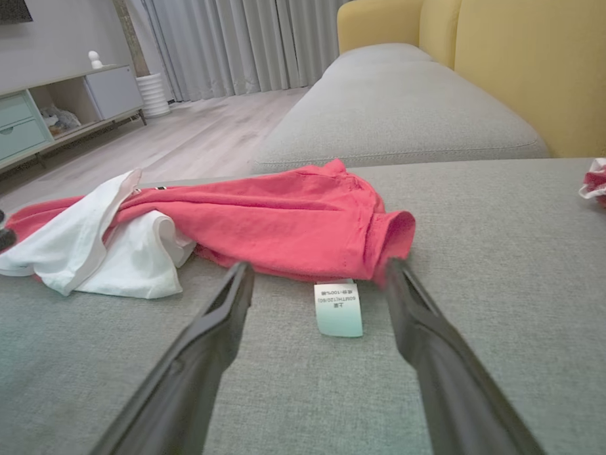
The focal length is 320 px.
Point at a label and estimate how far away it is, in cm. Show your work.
Location: (339, 308)
Opposite edges: (335, 282), (340, 337)
Size in the image = sqrt((340 - 335)^2 + (337 - 282)^2) = 55 px
Physical size ≈ 3.1 cm
Distance = focal length * physical size / size in the image = 320 * 3.1 / 55 = 18.0 cm
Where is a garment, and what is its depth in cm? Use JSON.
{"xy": [274, 218], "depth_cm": 24.6}
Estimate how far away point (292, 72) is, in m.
3.401
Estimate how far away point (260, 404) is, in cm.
16.3
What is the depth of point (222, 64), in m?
3.440
